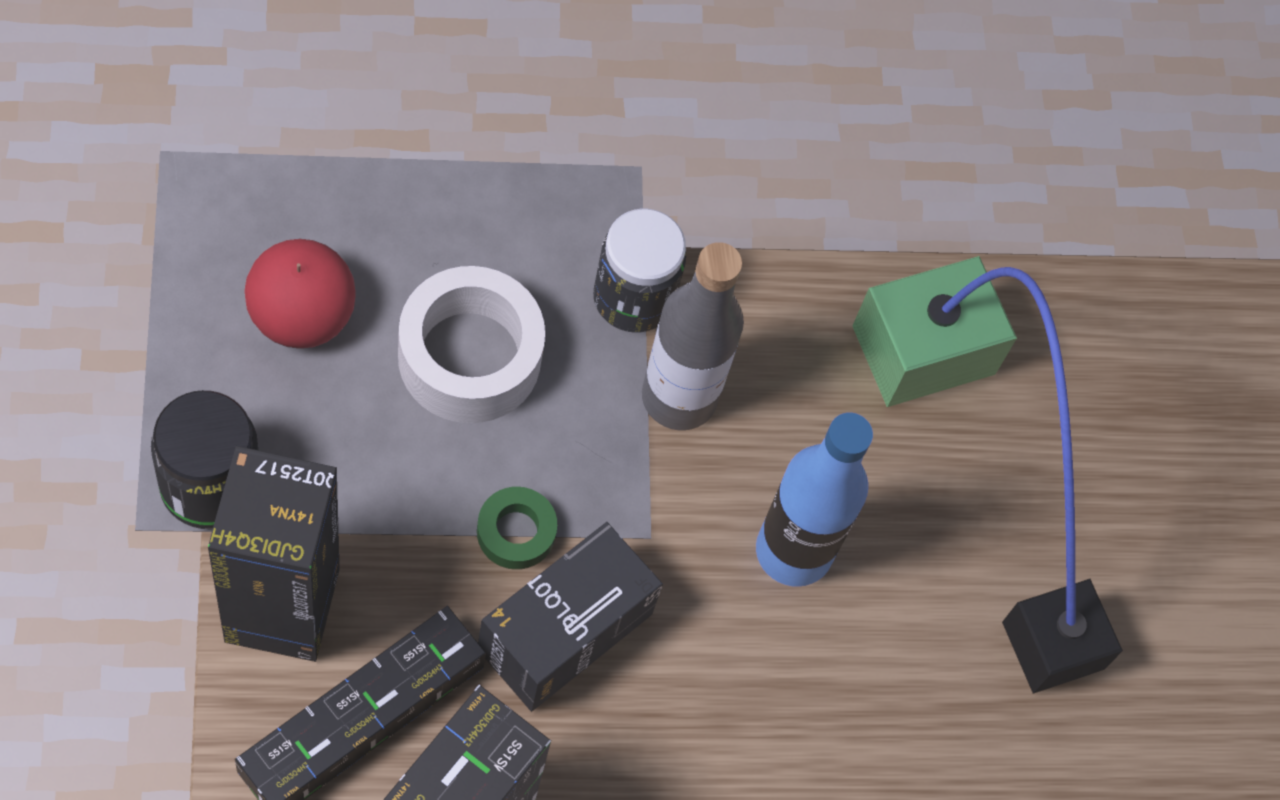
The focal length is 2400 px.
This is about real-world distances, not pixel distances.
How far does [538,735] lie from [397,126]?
1.445m

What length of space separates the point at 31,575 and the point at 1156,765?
52.33 inches

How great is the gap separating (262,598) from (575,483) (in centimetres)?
29.0

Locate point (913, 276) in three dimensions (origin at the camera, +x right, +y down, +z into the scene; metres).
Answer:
(0.211, -0.095, 1.846)

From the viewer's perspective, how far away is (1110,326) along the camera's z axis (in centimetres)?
193.0

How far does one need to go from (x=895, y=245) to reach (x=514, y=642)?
1.296m

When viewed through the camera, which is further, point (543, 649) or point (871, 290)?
point (871, 290)

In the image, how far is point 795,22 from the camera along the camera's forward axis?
117.68 inches

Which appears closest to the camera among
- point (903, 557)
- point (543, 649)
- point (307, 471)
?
point (307, 471)

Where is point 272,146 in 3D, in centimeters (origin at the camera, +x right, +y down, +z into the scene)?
(-43.6, -30.0, 284.3)

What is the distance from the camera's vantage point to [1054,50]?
3013mm

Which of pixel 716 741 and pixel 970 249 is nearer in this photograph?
pixel 716 741

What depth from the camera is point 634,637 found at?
1.784 metres

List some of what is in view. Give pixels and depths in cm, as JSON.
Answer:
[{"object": "box", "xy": [569, 616], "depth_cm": 170.9}]

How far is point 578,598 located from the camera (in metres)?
1.715

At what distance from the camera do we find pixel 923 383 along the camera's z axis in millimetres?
1857

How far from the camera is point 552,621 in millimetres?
1706

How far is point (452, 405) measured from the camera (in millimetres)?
1809
